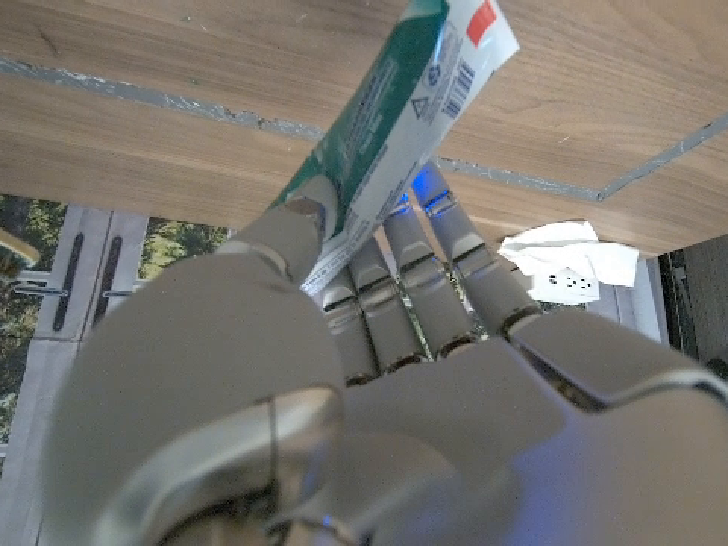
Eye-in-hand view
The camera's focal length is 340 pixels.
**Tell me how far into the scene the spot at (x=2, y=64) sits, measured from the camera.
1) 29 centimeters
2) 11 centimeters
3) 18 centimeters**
1

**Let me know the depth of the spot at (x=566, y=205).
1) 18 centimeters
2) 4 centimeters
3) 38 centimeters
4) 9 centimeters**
3

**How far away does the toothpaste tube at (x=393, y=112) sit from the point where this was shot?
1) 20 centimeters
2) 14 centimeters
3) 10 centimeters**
3

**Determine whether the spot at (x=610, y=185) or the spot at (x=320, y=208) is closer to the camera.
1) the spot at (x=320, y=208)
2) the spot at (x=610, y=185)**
1

